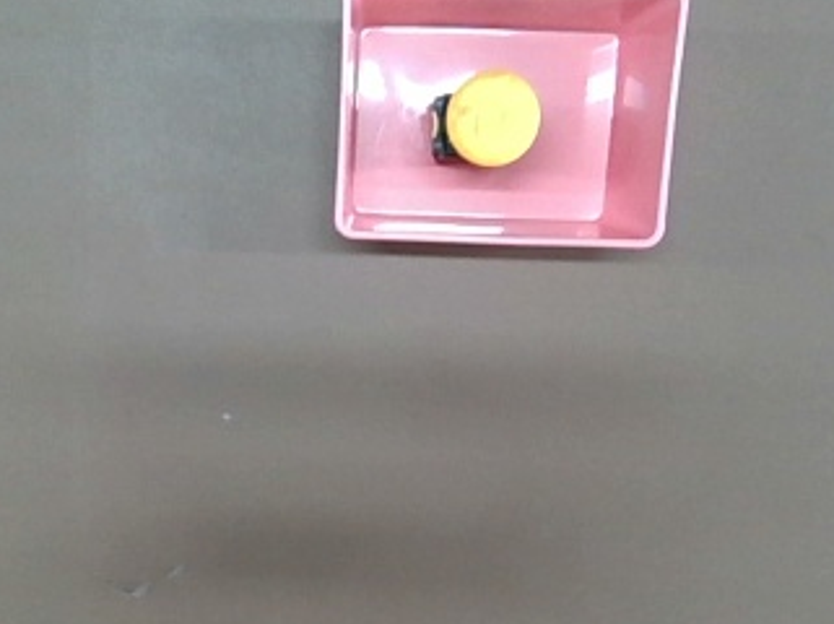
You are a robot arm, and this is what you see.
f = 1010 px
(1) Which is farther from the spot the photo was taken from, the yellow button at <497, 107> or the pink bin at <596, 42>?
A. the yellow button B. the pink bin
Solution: B
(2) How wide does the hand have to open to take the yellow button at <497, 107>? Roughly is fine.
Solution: 4 cm
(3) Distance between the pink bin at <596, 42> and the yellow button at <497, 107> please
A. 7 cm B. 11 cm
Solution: B
